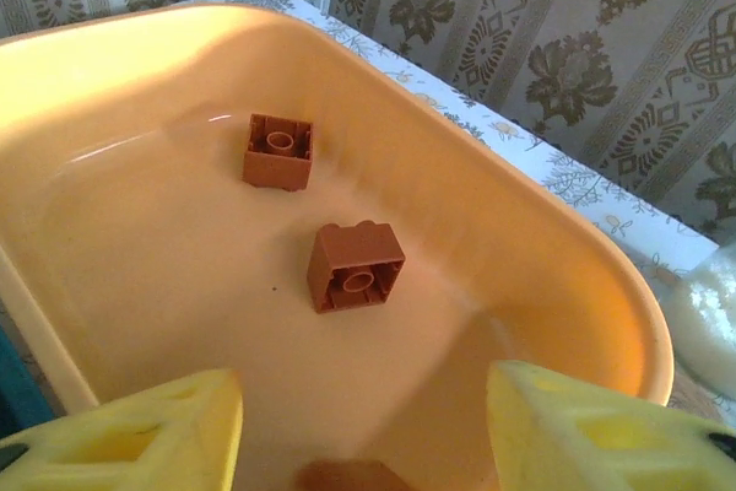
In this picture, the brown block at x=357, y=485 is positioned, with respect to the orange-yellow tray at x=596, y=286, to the left.
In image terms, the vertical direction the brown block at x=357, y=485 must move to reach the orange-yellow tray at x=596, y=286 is up.
